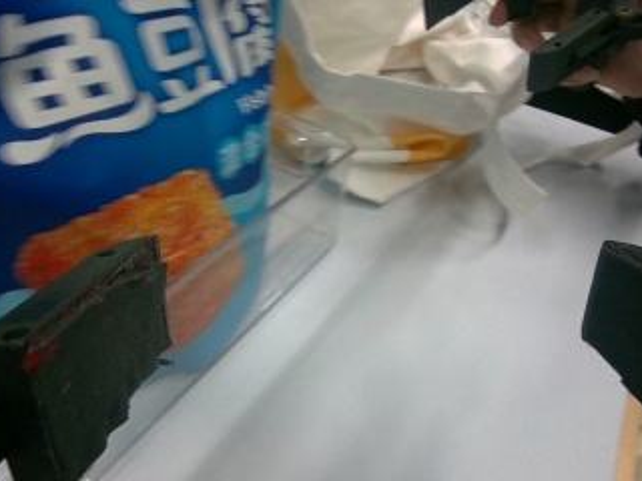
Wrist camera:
(1) Do you think the pouch at (99, 141) or the spot at pixel (257, 103) is closer to the camera? Use a full sentence.
Solution: Out of the pouch at (99, 141) and the spot at pixel (257, 103), closest to the camera is the pouch at (99, 141).
(2) how far away is the spot at pixel (147, 285) from the camera in this shot
Give it in inches. Use a full sentence.
Solution: The photo places the spot at pixel (147, 285) at a depth of 3.3in.
(3) Can you tell how far the spot at pixel (346, 231) is from the camera (inches)? Use a full sentence.
Solution: Along the camera's viewing axis, the spot at pixel (346, 231) is 12.5in out.
(4) How much distance separates the camera from the spot at pixel (522, 443) (inches)? Use a full sentence.
Solution: The spot at pixel (522, 443) lies at roughly 8.3in from the camera.
(5) Let me know how far beyond the spot at pixel (486, 433) the spot at pixel (342, 99) sits along the viewing direction. Give it in inches. Use a full sentence.
Solution: The additional distance from the camera to the spot at pixel (342, 99), beyond the spot at pixel (486, 433), is 3.1in.
(6) Can you measure the pouch at (99, 141) to the spot at pixel (486, 433) (inches)? Use a full sentence.
Solution: The pouch at (99, 141) and the spot at pixel (486, 433) are 8.4in apart.
(7) At what distance from the camera does the spot at pixel (109, 135) appear (inches)? Tell me briefly.
Solution: The scene depth at the spot at pixel (109, 135) is 5.5in.
